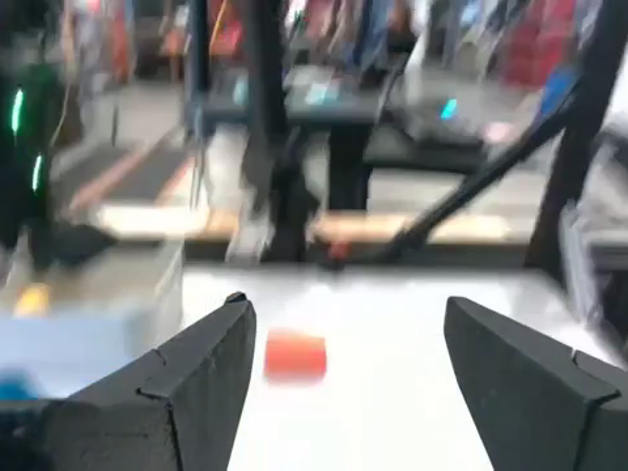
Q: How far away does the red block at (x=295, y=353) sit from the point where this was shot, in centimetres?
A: That's 40.7 centimetres.
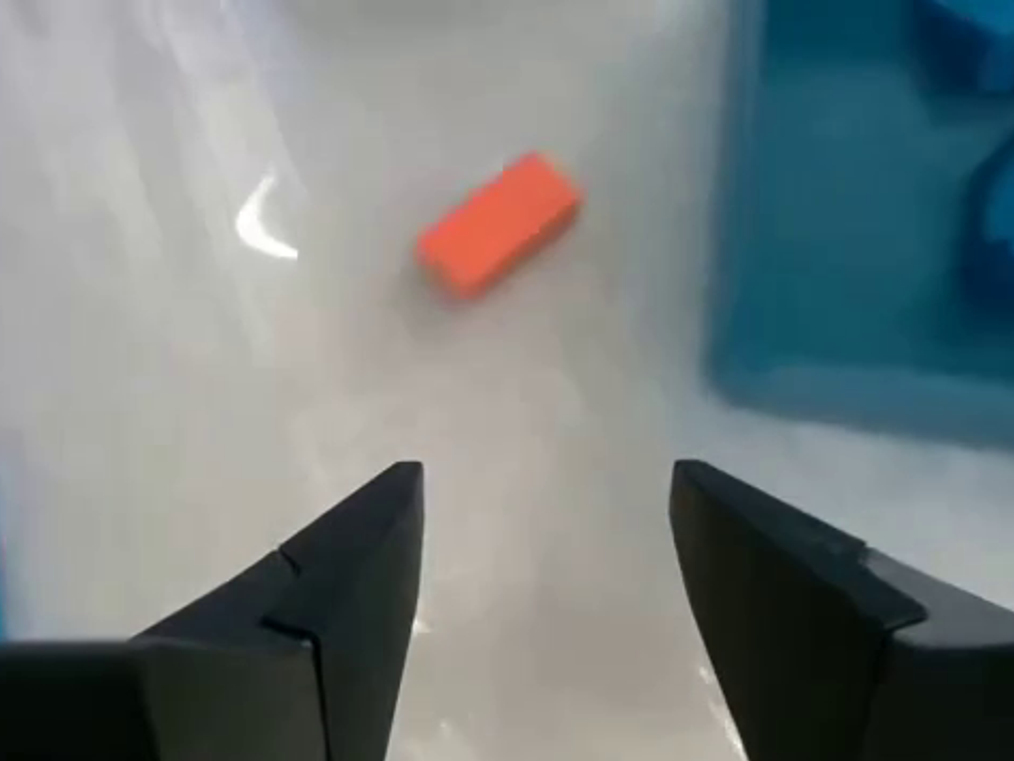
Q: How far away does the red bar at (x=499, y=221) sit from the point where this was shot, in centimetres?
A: That's 25.7 centimetres.
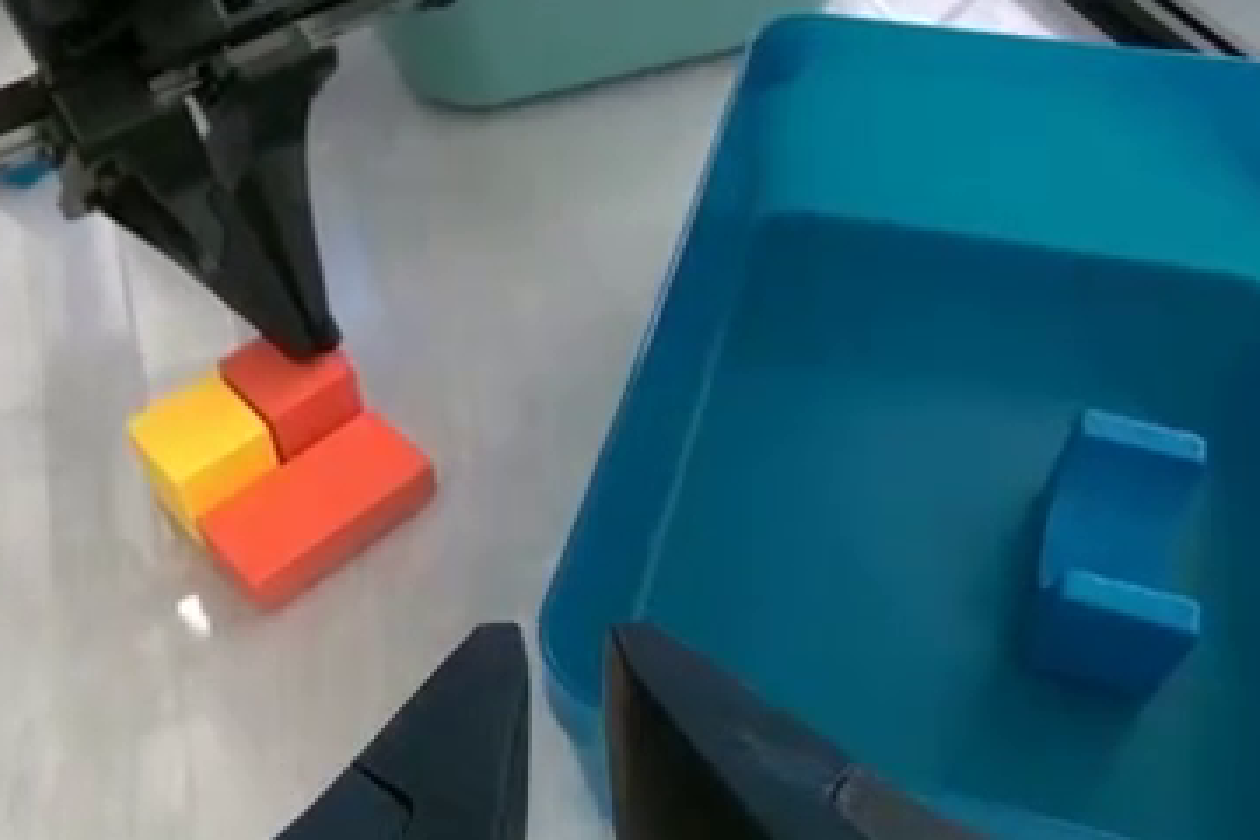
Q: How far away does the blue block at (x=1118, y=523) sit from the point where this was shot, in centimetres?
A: That's 27.9 centimetres.
